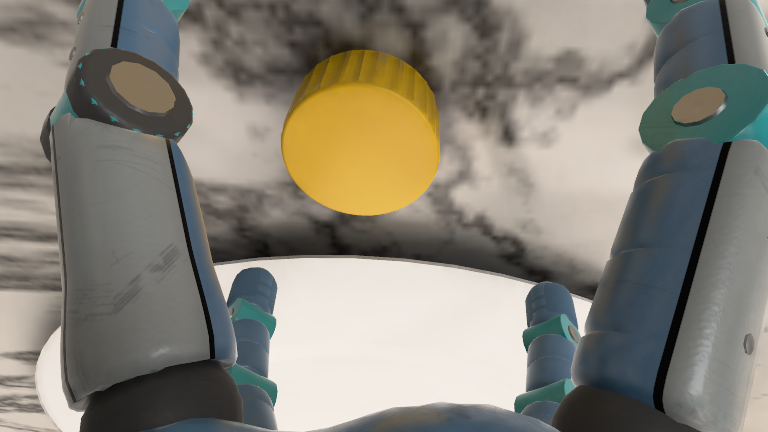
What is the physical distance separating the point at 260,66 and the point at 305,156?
3.2 centimetres

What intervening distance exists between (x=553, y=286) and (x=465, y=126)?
0.202 ft

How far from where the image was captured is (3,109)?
15.3cm

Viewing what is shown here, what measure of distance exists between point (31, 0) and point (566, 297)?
0.605 feet

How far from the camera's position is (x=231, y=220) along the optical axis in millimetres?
181

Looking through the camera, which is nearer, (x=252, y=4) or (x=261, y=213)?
(x=252, y=4)

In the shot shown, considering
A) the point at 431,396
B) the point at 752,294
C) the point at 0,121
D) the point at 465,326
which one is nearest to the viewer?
the point at 752,294

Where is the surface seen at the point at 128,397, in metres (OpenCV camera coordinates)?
(-0.025, 0.018, 0.043)

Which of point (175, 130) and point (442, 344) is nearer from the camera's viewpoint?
point (175, 130)

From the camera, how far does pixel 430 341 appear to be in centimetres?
21.1

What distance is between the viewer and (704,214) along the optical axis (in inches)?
1.92

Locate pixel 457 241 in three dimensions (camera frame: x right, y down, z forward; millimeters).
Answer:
(30, 10, 181)

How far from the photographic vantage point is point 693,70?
0.201 feet

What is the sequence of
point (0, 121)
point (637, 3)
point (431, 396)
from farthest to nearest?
point (431, 396) > point (0, 121) > point (637, 3)

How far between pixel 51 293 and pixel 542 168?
23.7 cm

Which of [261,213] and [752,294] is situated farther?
[261,213]

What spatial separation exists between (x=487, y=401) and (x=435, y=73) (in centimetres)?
20.2

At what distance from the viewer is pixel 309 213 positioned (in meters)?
0.18

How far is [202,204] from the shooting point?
176mm

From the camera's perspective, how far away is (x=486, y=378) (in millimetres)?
241

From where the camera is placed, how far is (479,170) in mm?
157

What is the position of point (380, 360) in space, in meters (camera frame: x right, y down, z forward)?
(-0.002, 0.076, 0.236)

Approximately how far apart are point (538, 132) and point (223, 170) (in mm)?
111
